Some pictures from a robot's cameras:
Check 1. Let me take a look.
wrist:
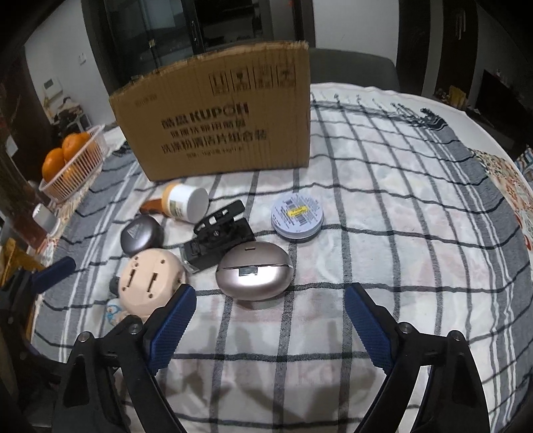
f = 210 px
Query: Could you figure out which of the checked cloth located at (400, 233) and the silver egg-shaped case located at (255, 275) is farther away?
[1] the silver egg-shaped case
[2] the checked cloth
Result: [2] the checked cloth
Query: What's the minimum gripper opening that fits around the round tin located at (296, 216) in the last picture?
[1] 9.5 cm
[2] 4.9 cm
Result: [2] 4.9 cm
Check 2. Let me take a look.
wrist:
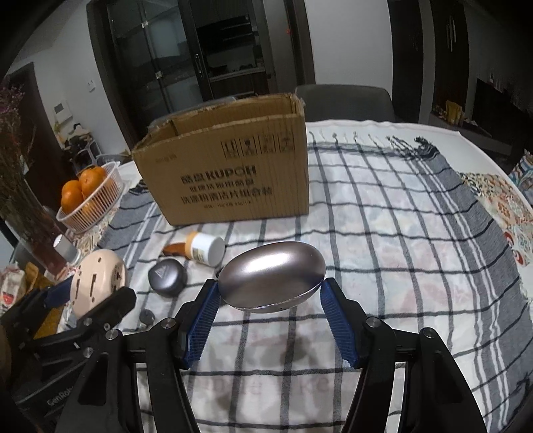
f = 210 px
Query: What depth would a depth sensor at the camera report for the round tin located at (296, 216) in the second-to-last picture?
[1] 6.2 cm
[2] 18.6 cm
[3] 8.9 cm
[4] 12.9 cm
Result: [2] 18.6 cm
